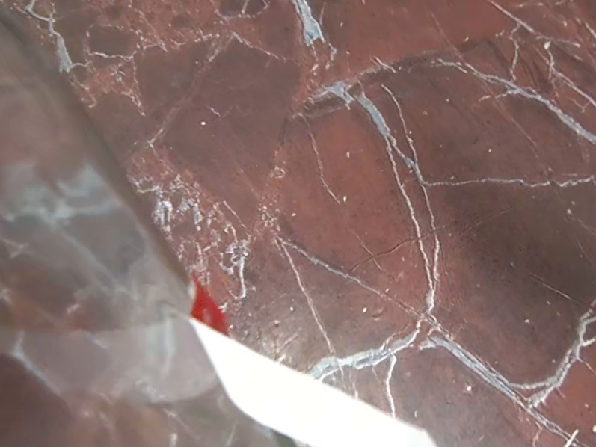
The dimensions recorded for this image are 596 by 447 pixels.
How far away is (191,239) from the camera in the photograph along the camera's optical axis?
25.0 cm

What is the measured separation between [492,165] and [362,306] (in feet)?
0.253

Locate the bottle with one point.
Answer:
[8, 247]

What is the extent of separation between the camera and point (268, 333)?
0.748ft

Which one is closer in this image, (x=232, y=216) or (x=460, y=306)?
(x=460, y=306)

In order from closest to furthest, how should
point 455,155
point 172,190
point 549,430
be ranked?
point 549,430 < point 455,155 < point 172,190

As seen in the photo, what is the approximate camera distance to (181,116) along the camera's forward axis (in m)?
0.262

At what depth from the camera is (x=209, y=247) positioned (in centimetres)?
24.5

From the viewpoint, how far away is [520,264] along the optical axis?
186 millimetres

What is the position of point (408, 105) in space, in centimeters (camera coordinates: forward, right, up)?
(21.5, 4.8, 4.8)

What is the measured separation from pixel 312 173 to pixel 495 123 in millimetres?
82

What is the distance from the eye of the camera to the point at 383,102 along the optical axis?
22.0 cm

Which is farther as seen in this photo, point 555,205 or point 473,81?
point 473,81

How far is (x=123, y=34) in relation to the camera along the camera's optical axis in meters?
0.283

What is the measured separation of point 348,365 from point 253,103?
11.9cm

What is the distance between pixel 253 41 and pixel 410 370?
0.158 metres

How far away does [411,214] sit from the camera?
0.208 m

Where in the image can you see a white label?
[315,407]

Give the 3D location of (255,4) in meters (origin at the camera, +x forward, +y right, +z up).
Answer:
(0.254, -0.017, 0.096)
